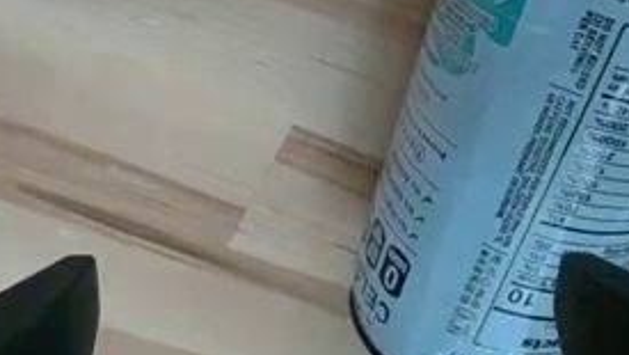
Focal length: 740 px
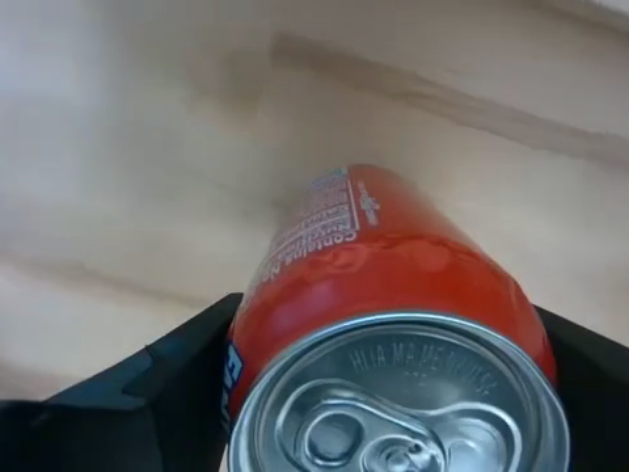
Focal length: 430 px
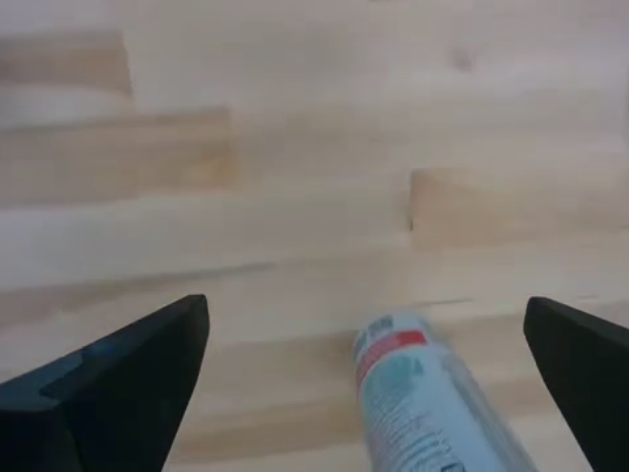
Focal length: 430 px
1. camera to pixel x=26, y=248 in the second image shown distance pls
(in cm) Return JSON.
{"answer_cm": 19.0}
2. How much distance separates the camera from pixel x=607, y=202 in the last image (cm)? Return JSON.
{"answer_cm": 23.8}
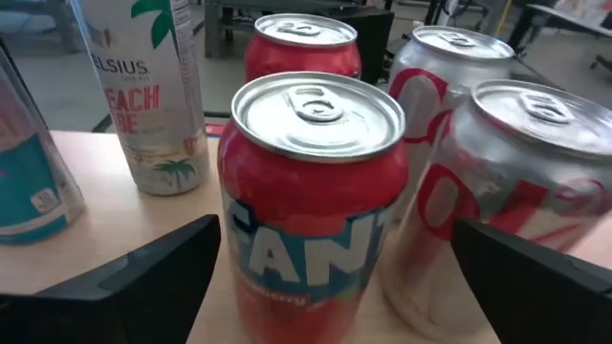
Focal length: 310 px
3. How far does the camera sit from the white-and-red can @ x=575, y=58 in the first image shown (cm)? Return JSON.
{"answer_cm": 12.4}
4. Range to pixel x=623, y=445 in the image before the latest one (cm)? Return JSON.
{"answer_cm": 7.5}
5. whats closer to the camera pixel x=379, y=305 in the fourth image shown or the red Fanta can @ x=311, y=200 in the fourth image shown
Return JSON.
{"answer": "red Fanta can @ x=311, y=200 in the fourth image shown"}
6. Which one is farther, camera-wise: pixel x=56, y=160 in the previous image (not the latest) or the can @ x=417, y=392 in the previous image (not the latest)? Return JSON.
{"answer": "pixel x=56, y=160 in the previous image (not the latest)"}
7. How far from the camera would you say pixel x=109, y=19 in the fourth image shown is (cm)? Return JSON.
{"answer_cm": 14.8}
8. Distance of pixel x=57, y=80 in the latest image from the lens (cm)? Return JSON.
{"answer_cm": 215.6}
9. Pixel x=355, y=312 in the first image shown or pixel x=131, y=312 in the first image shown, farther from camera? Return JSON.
{"answer": "pixel x=131, y=312 in the first image shown"}
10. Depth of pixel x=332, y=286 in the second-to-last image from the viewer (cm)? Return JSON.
{"answer_cm": 24.8}
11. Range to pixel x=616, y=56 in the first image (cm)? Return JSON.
{"answer_cm": 12.2}
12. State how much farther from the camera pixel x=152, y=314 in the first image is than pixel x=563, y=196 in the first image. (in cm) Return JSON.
{"answer_cm": 10.2}
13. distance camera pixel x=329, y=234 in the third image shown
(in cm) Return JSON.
{"answer_cm": 24.1}
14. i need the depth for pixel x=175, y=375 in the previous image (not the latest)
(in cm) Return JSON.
{"answer_cm": 8.8}
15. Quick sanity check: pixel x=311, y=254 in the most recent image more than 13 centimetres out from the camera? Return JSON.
{"answer": false}
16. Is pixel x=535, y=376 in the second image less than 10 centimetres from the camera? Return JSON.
{"answer": true}
